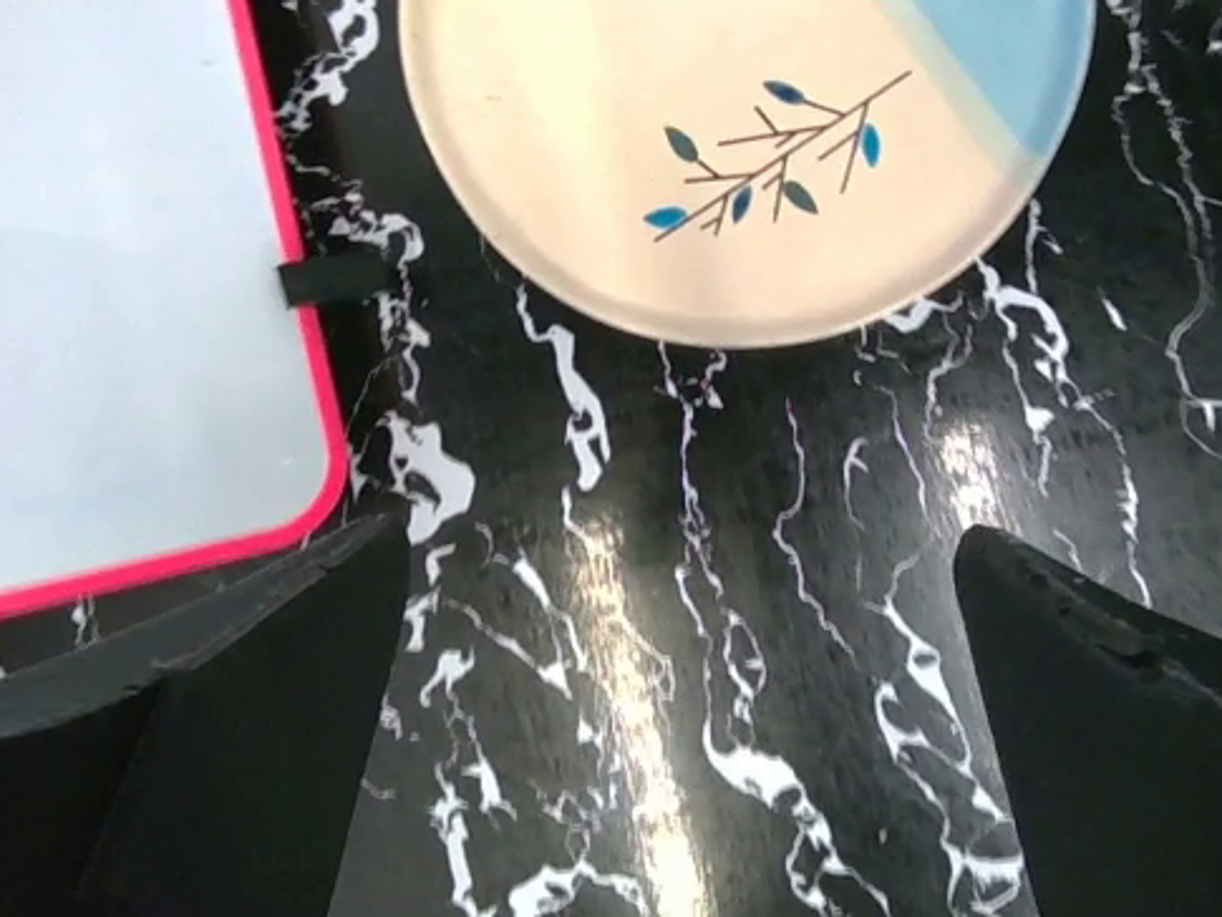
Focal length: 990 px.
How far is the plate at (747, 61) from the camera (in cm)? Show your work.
Real span ≈ 20.5 cm
Opposite edges: (404, 78), (1084, 78)
Span in pixels = 1084 - 404 = 680 px
Depth = focal length * real span / span in pixels = 990 * 20.5 / 680 = 29.8 cm
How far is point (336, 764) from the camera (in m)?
0.118
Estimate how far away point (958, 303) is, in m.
0.304
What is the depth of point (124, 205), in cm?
27.0
